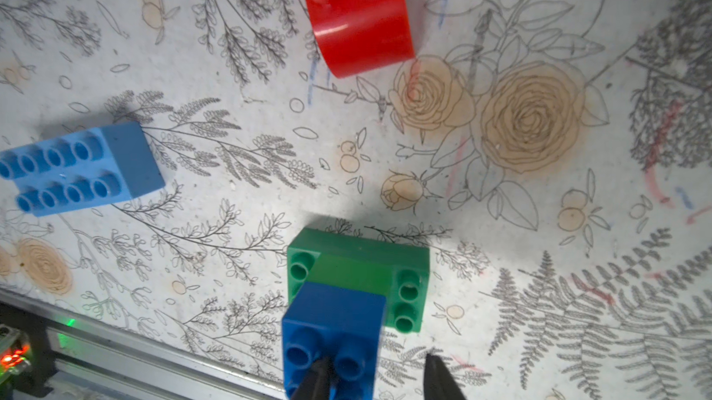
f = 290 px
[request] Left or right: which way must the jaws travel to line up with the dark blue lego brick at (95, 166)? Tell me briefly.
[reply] Confirmed: left.
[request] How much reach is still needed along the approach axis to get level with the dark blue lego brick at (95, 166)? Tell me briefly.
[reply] 2.4 inches along the approach axis.
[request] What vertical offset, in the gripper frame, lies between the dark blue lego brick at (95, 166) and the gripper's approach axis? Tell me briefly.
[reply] Estimate: 1.7 inches up.
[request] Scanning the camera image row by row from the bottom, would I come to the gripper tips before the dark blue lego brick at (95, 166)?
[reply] Yes.
